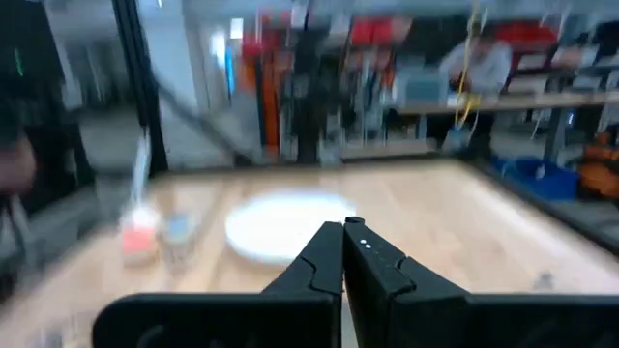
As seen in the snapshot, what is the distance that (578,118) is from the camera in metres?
2.856

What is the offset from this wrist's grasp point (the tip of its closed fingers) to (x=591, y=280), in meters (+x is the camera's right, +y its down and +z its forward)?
(0.295, 0.096, 0.231)

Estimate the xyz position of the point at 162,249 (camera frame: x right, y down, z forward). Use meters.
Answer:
(-0.216, 0.107, 0.453)

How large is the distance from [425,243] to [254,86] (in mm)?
2149

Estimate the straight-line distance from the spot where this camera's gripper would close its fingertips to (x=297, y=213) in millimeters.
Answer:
419

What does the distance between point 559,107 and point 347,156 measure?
2298 mm

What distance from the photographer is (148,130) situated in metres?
0.685

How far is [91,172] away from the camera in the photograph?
0.783 metres

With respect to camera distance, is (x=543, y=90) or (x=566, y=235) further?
(x=543, y=90)

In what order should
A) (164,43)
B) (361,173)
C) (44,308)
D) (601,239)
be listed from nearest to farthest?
(44,308) → (601,239) → (361,173) → (164,43)

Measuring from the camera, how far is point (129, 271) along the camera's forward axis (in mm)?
409

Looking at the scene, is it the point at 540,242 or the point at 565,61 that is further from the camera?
the point at 565,61

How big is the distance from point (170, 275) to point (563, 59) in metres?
3.320

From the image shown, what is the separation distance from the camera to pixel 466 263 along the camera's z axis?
15.08 inches

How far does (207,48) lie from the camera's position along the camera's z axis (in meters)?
4.197

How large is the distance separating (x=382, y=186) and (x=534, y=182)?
6.408 ft

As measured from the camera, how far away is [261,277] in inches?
14.92

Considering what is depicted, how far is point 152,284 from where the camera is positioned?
0.379 metres

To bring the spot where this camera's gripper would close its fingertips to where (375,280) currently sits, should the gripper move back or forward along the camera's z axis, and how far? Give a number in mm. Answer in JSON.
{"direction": "back", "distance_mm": 44}

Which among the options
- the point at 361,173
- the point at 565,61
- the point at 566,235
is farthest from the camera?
the point at 565,61

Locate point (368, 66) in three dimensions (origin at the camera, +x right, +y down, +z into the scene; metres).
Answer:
(0.371, -0.721, 2.059)

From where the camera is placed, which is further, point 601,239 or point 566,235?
point 566,235

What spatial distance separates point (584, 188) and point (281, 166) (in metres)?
2.337

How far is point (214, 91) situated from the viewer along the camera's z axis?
171.23 inches

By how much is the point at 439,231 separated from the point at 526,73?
110.29 inches

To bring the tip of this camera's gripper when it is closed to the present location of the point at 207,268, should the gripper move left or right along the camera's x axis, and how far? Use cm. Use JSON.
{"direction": "left", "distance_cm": 14.5}

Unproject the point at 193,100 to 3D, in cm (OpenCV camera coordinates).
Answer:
(-168.3, -108.9, 448.9)
